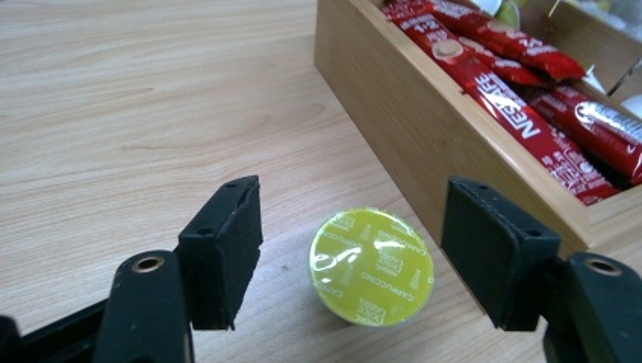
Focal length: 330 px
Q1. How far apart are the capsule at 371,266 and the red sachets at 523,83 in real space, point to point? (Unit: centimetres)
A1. 11.2 cm

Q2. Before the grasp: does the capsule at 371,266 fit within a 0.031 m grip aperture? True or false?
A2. false

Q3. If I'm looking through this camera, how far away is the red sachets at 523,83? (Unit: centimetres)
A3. 15.4 cm

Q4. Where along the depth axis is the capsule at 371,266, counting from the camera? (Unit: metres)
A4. 0.136 m

